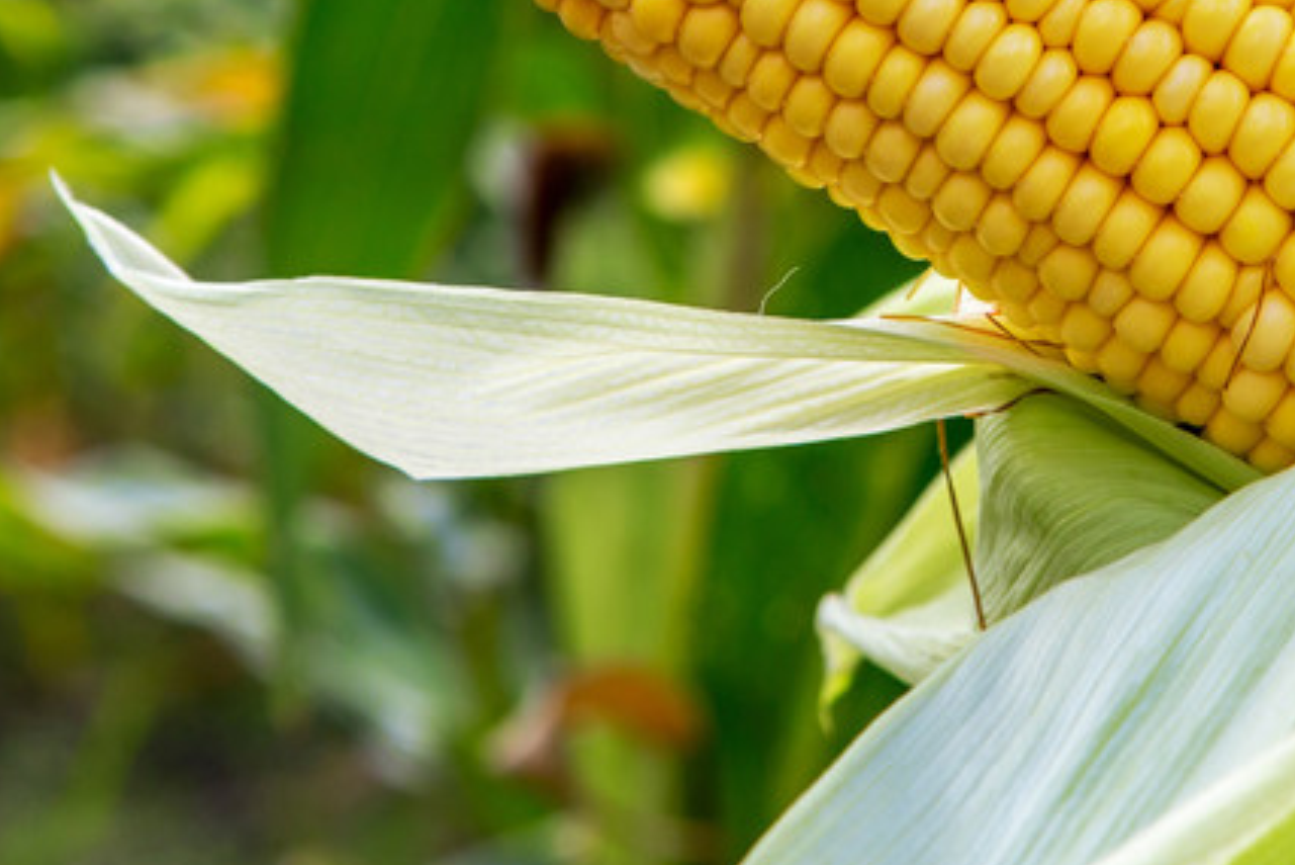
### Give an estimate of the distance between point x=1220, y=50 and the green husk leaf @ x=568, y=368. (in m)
0.067 metres

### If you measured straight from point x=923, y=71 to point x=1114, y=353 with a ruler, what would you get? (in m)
0.033 metres

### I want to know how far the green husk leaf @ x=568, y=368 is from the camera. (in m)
0.248 metres

